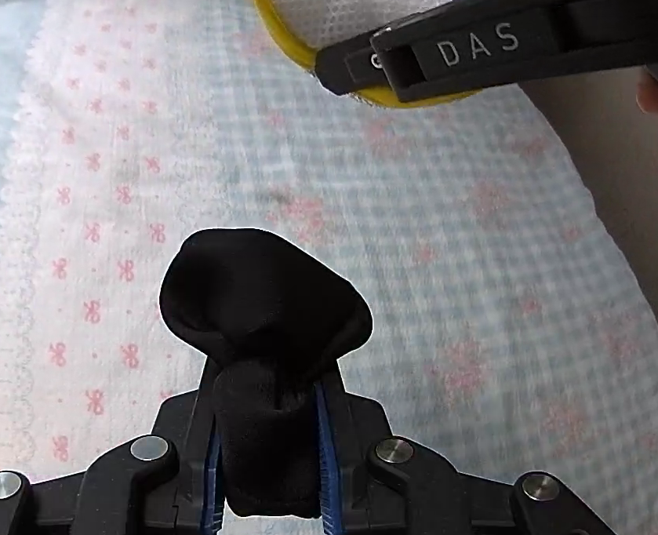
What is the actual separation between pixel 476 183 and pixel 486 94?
137 millimetres

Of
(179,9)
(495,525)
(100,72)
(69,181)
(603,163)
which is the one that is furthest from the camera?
(603,163)

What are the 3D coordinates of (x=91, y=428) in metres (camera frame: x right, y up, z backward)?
(-0.141, -0.100, -0.256)

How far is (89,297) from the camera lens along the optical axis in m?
0.294

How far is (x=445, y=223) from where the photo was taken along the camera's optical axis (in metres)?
0.389

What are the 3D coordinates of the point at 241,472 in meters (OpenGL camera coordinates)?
(-0.016, -0.041, -0.090)

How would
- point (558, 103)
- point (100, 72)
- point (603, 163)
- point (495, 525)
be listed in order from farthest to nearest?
1. point (558, 103)
2. point (603, 163)
3. point (100, 72)
4. point (495, 525)

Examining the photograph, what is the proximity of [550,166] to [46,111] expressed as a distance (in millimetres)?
481

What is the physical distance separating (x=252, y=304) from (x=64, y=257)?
0.861 feet

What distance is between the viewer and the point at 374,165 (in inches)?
15.83

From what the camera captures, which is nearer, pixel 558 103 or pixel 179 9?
pixel 179 9

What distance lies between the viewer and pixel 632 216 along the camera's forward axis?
1.856ft

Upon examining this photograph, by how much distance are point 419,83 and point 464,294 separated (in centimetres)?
27.6

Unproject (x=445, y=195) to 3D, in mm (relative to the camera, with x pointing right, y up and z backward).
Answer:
(100, 60, -402)

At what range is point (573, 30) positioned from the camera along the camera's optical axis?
0.242 feet

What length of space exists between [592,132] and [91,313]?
26.37 inches

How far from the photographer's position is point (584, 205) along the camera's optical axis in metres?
0.428

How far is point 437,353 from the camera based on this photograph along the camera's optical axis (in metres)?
0.332

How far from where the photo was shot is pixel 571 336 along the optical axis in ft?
1.190

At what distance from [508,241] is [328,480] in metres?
0.353

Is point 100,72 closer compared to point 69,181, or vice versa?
point 69,181

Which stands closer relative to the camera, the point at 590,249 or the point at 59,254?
the point at 59,254

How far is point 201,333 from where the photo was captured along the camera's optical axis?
0.334 ft
